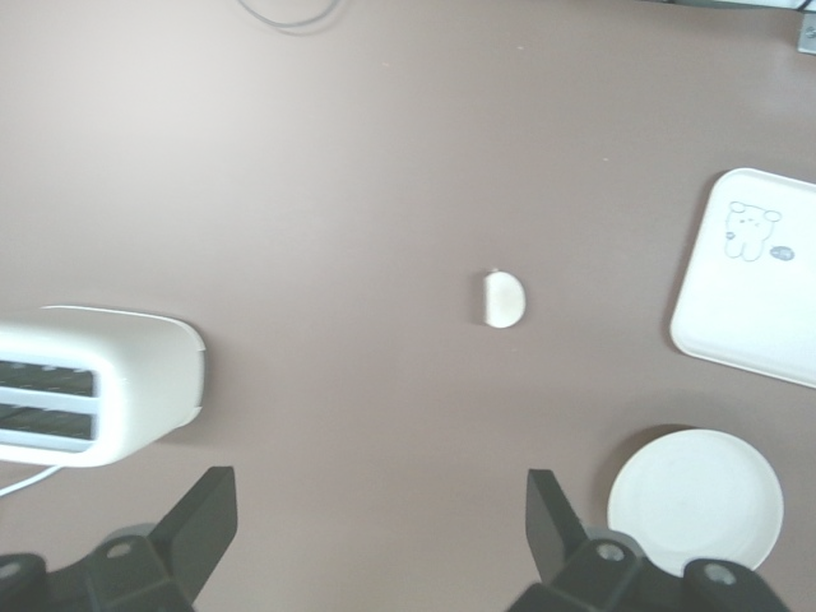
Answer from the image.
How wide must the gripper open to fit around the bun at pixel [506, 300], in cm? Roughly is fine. approximately 5 centimetres
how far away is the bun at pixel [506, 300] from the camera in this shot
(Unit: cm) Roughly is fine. approximately 56 centimetres
